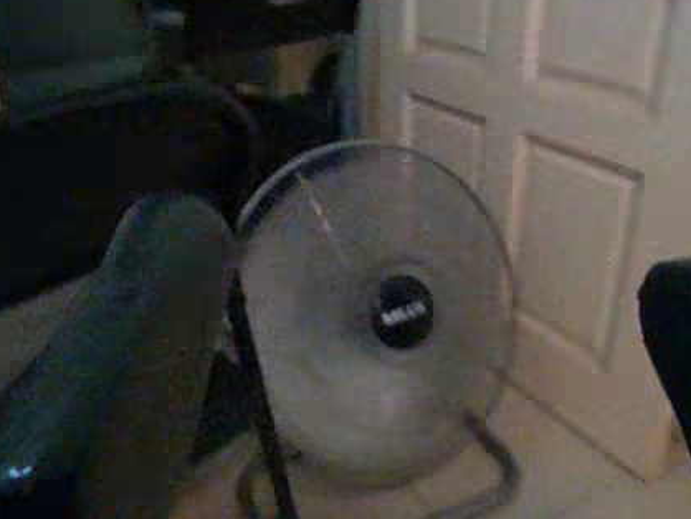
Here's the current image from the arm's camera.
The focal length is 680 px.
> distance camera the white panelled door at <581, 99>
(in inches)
35 in
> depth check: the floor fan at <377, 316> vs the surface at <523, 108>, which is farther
The surface at <523, 108>
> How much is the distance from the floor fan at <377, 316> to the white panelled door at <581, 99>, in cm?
41 cm
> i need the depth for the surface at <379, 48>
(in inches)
49 in
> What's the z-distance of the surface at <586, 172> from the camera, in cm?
93 cm
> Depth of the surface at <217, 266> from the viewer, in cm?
10 cm
